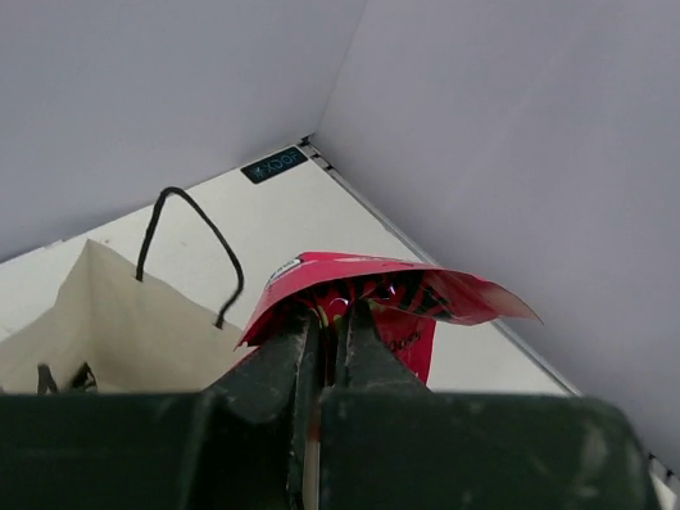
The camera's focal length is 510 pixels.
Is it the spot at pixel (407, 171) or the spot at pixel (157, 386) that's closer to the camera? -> The spot at pixel (157, 386) is the nearer one.
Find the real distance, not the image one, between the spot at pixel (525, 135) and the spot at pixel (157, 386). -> Best guess: 48.2 cm.
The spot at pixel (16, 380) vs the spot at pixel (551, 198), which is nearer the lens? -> It's the spot at pixel (16, 380).
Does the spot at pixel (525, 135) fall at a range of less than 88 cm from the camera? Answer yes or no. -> yes
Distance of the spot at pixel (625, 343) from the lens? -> The spot at pixel (625, 343) sits about 62.5 cm away.
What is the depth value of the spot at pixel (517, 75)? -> The camera is 56.9 cm from the spot at pixel (517, 75).
